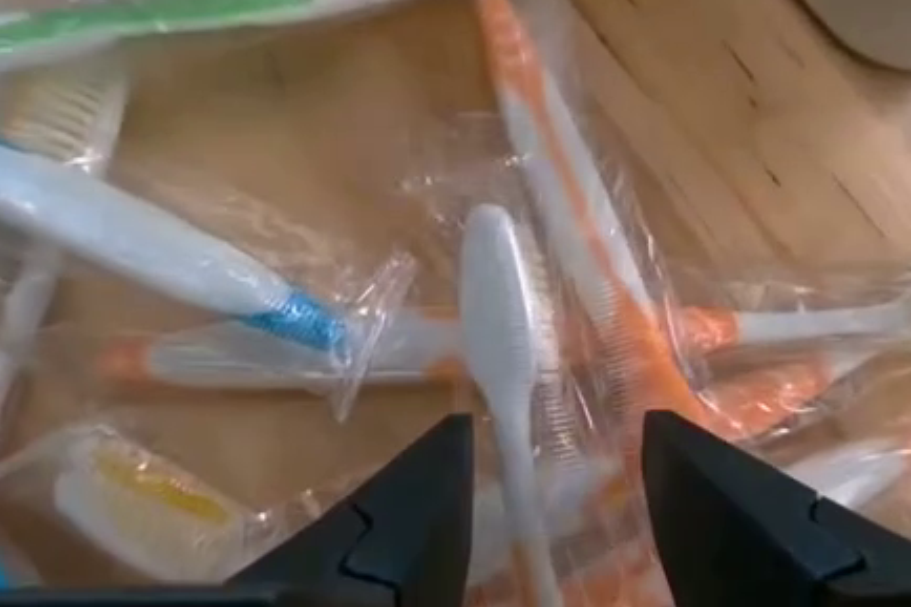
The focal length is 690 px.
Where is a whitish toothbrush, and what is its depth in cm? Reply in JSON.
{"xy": [36, 194], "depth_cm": 11.3}
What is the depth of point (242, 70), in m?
0.144
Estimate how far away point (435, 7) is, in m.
0.154
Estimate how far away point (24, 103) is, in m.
0.118
